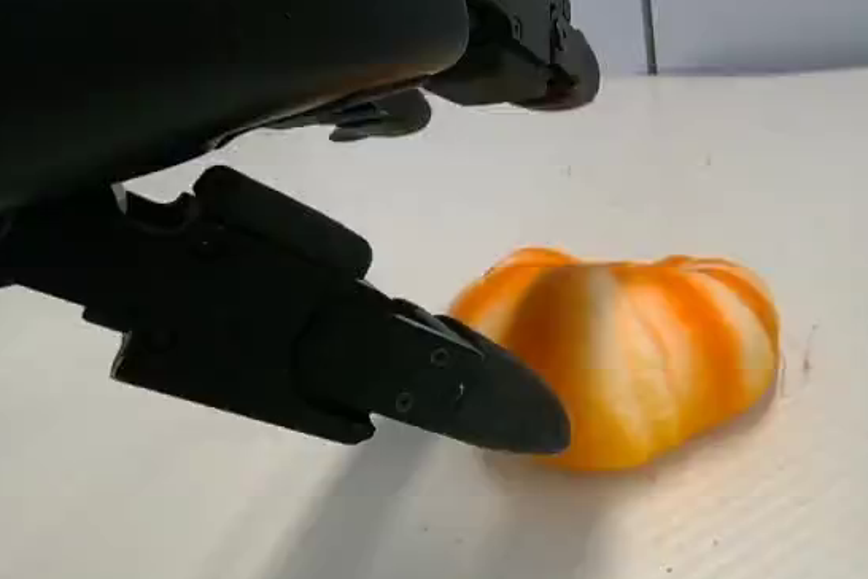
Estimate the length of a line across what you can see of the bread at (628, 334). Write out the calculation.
True span ≈ 6.2 cm
Edges: (584, 259), (692, 440)
Span in the image = sqrt((692 - 584)^2 + (440 - 259)^2) = 211 px
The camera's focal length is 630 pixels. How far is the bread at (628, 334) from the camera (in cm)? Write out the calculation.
Depth = focal length * true span / span in the image = 630 * 6.2 / 211 = 18.5 cm
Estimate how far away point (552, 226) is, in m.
0.330
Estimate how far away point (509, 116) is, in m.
0.510
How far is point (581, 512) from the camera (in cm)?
17.4
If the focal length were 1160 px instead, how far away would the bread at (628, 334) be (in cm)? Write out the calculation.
Depth = focal length * true span / span in the image = 1160 * 6.2 / 211 = 34.1 cm
